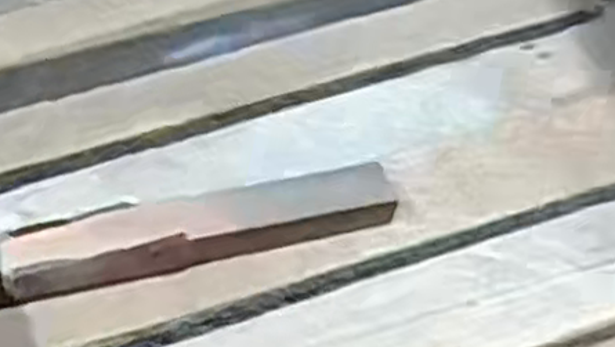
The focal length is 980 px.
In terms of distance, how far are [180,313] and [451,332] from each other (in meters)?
0.150

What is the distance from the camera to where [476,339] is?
21.94 inches

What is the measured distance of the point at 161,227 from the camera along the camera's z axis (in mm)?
557

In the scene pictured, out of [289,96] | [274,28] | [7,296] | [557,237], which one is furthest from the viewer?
[274,28]

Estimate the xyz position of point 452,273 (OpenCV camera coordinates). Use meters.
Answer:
(0.081, 0.057, 0.584)

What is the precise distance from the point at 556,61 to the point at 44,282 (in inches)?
15.58

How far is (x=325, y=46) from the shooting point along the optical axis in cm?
75.0

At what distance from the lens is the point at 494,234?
23.94 inches

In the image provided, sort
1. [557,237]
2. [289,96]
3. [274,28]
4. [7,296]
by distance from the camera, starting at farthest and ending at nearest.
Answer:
1. [274,28]
2. [289,96]
3. [557,237]
4. [7,296]

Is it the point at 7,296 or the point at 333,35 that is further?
the point at 333,35

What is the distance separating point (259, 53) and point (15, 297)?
0.298 meters

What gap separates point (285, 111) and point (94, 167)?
137 mm

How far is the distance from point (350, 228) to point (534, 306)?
10.9 centimetres

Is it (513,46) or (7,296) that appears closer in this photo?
(7,296)

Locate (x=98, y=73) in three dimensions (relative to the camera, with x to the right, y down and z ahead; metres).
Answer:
(-0.162, -0.078, 0.749)

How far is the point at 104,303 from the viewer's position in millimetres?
547

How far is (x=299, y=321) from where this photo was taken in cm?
55.4

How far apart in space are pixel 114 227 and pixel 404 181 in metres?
0.189

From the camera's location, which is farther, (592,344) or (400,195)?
(400,195)

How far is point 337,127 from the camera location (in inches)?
26.33

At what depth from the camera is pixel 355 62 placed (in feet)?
2.409

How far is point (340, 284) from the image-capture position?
57.6 centimetres

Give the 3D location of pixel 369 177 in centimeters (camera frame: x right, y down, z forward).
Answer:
(3.7, 0.3, 61.7)
